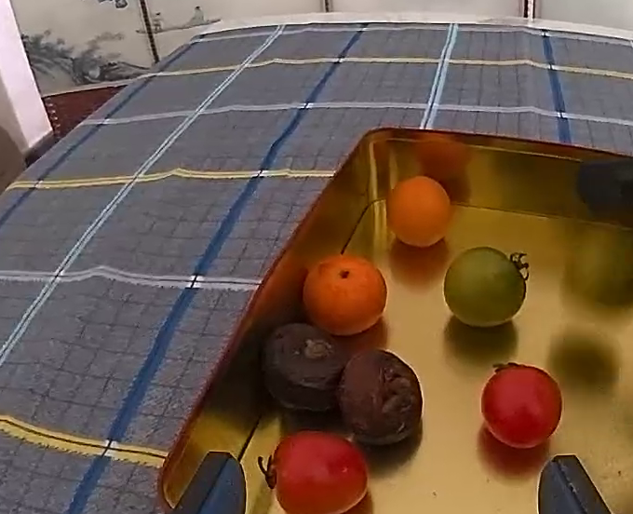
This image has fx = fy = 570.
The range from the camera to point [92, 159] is 46.0 cm.
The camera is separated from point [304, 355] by 22.2 cm.
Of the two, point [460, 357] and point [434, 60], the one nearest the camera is point [460, 357].
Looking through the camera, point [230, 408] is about 20.5 cm away.
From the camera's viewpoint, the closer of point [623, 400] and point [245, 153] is point [623, 400].
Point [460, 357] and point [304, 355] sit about 7.1 cm from each other.
